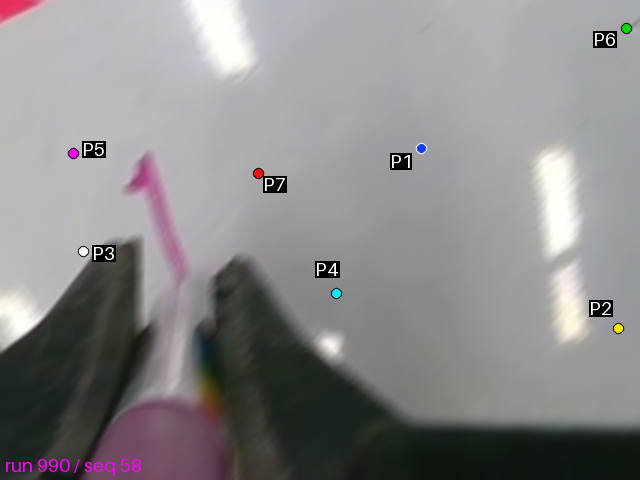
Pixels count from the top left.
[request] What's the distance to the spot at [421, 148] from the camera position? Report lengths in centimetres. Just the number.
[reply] 19.4
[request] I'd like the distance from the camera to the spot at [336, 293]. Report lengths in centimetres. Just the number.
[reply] 20.2
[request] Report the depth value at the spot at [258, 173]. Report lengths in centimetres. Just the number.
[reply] 19.9
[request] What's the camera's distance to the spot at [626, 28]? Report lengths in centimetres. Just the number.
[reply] 18.6
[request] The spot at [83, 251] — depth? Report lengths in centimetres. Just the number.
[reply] 20.7
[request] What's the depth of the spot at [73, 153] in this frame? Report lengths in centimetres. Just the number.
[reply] 20.3
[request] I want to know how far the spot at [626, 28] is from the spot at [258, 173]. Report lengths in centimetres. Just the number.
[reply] 7.4
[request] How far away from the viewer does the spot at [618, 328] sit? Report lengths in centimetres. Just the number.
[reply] 19.6
